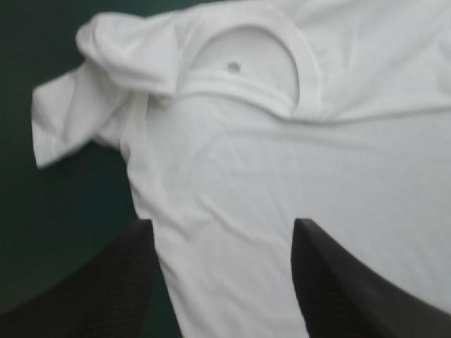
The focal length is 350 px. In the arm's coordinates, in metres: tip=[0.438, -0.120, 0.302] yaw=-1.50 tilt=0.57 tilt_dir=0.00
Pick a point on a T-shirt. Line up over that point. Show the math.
T-shirt: pixel (254, 116)
Going straight down, the gripper lands at: (214, 231)
Offset right in the image ≈ 0.043 m
Offset up in the image ≈ 0.114 m
Image right, in the arm's axes = (cos(yaw), sin(yaw)) = (cos(-1.50), sin(-1.50)) = (0.071, -0.997)
Image up, in the arm's axes = (-sin(yaw), cos(yaw)) = (0.997, 0.071)
Move = offset right × image right + offset up × image up = 0.043 × (0.071, -0.997) + 0.114 × (0.997, 0.071) = (0.117, -0.035) m
Goal = tip + move = (0.438, -0.120) + (0.117, -0.035) = (0.555, -0.155) m
Distance to move = √(0.117² + (-0.035)²) = 0.122 m
Lined up before moving (within 0.02 m)? 0.122 ≥ 0.02, so no
